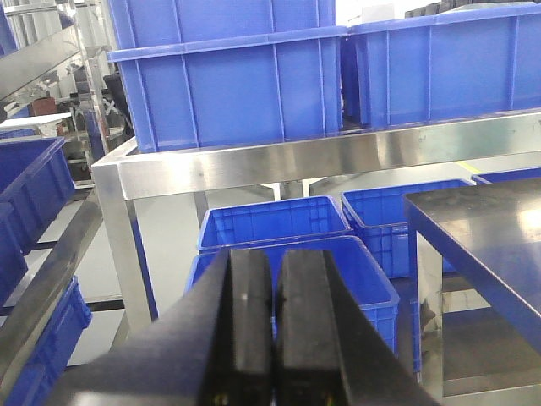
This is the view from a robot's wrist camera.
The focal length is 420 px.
The extra depth of the point at x=47, y=62 over the point at x=514, y=22 is 0.350 metres.
The extra depth of the point at x=62, y=67 over the point at x=454, y=369 is 0.226 metres.
The extra depth of the point at x=177, y=106 over the point at x=255, y=326 is 0.550 metres.
